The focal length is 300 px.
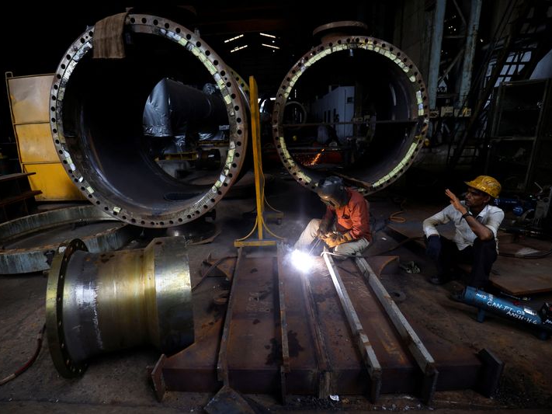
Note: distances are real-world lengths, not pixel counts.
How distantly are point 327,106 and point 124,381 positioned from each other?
16.6 meters

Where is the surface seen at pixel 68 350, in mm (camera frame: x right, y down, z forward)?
(-1364, 944, 1898)

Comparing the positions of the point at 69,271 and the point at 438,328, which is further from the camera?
the point at 438,328

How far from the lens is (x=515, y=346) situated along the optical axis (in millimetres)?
2316

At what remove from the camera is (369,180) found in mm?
4448

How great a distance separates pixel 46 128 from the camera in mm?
5879

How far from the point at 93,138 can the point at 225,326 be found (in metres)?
3.19

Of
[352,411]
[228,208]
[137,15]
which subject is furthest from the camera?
[228,208]

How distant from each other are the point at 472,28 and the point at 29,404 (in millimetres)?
9700

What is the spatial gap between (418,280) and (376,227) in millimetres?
1406

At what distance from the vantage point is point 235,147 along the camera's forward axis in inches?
127

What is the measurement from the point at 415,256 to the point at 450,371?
2051 millimetres

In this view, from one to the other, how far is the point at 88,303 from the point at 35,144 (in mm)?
5865

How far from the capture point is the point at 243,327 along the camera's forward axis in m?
2.30

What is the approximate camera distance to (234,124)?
318 centimetres

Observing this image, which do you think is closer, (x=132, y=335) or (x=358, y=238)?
(x=132, y=335)

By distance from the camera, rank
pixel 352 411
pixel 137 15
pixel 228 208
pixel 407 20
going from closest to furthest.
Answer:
pixel 352 411, pixel 137 15, pixel 228 208, pixel 407 20

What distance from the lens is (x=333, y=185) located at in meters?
3.25

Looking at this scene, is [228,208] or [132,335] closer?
[132,335]

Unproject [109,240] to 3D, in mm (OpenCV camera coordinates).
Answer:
(-2214, 445, 3865)

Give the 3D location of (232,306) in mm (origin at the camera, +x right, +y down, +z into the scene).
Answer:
(-366, 830, 2467)

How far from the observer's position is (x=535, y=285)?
2.77 m

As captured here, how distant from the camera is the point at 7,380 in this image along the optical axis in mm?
2031
